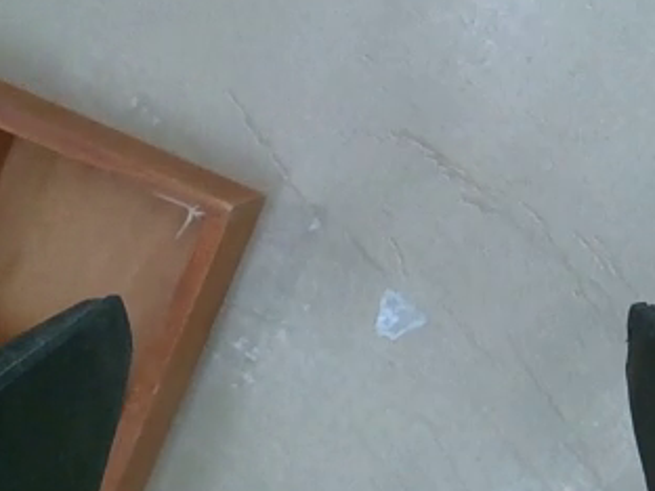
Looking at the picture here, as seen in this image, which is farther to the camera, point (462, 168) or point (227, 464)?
point (227, 464)

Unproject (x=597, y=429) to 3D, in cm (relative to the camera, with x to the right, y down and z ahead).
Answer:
(9.3, 6.3, 30.9)

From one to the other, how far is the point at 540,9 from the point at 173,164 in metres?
0.131

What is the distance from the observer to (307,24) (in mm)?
305

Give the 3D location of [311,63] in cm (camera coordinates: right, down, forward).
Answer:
(-0.5, -6.2, 30.6)

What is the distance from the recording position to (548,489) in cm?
31.4

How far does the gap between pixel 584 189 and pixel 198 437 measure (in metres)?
0.158

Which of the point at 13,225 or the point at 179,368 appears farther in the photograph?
the point at 13,225

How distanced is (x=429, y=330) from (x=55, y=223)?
0.435 feet

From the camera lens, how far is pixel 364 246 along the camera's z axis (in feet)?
1.022

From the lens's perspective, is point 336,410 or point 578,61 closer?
point 578,61

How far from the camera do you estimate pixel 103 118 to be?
0.317 metres

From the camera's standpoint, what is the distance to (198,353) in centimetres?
31.3

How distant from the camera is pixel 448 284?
0.310m

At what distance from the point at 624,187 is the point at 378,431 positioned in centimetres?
11.9

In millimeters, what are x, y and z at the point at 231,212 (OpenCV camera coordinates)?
(-27, -10, 270)

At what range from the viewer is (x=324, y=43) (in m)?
0.305

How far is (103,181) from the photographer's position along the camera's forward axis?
0.315 meters

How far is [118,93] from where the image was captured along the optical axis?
31.6 centimetres

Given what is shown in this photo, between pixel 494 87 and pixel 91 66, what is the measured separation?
13.8 cm

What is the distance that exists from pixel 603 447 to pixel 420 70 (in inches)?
5.66
